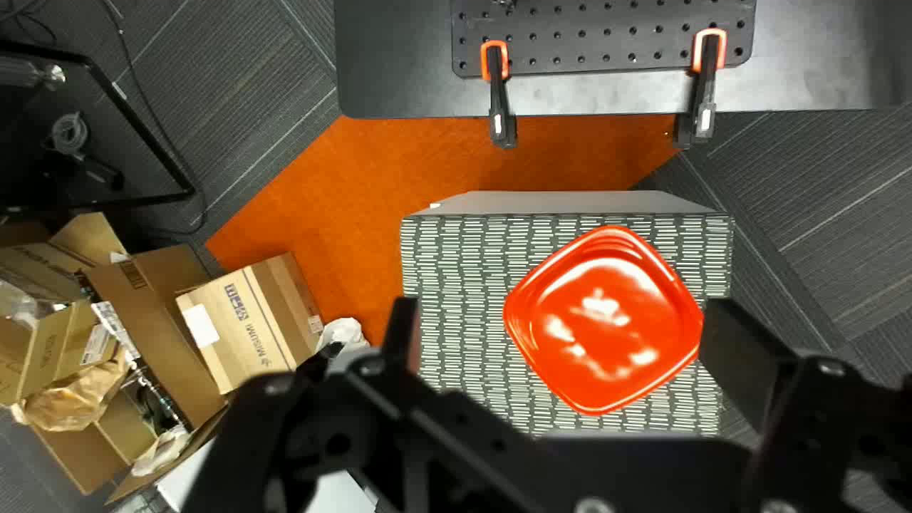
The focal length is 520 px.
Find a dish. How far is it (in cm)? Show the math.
Position in the image: (605, 321)
Edges: (537, 375), (672, 268)
Size in pixels = sqrt((672 - 537)^2 + (375 - 268)^2) = 172 px
True size: about 25.9 cm
Depth = focal length * true size / size in pixels = 520 * 25.9 / 172 = 78.3 cm
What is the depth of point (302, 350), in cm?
139.7
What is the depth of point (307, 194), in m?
1.597
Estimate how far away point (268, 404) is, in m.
0.102
